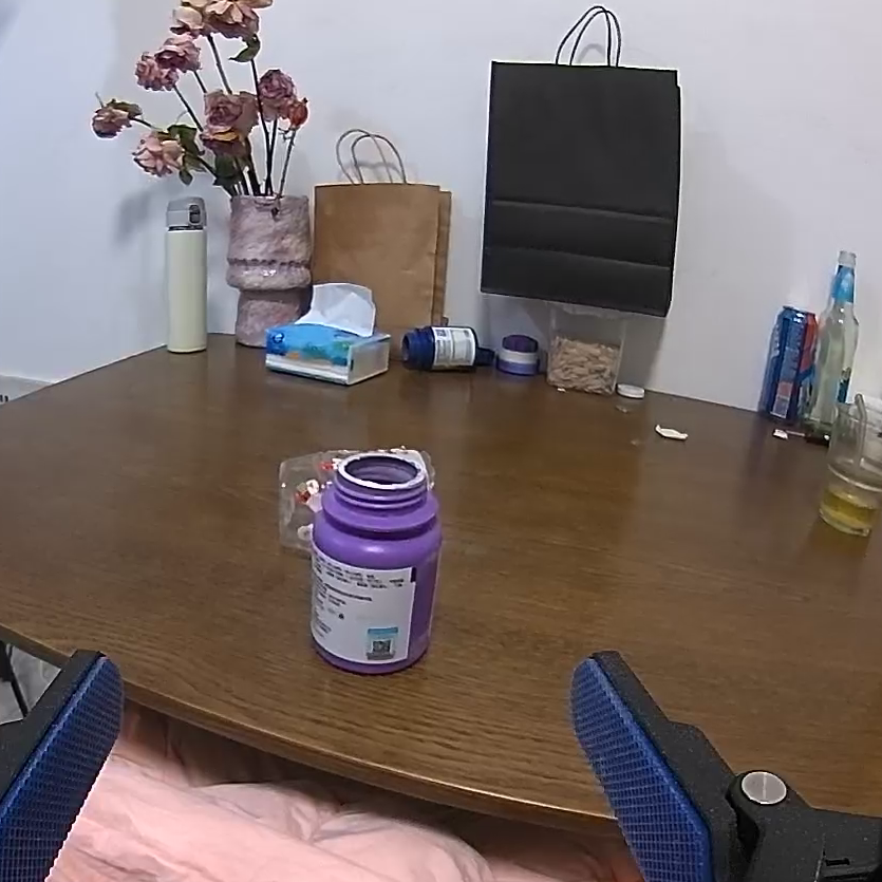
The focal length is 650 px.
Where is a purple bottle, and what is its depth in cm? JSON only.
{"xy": [376, 563], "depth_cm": 29.5}
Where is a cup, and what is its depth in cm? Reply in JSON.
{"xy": [854, 488], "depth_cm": 46.3}
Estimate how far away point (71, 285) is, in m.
1.26
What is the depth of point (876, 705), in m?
0.27
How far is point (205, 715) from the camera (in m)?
0.29
